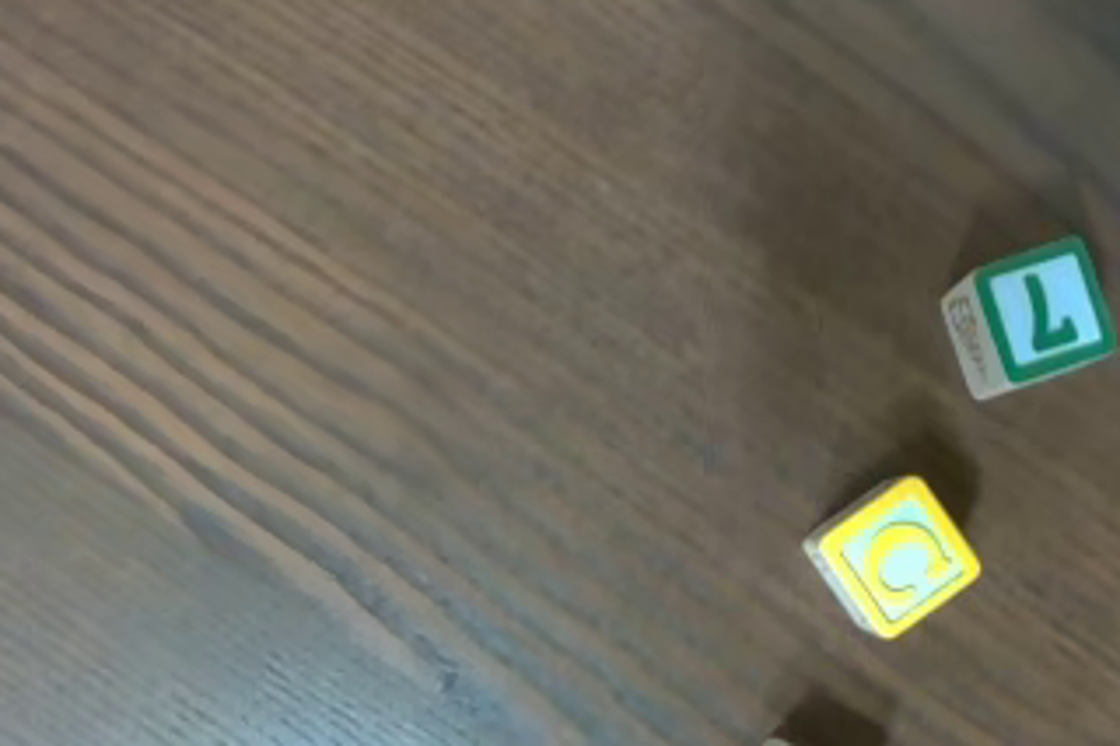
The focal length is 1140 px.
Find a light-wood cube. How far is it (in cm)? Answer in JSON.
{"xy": [1027, 306], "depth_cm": 27.9}
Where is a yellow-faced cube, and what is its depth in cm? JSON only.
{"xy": [894, 555], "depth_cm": 27.5}
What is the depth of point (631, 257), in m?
0.304
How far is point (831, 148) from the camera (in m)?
0.309
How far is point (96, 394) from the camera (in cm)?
29.3
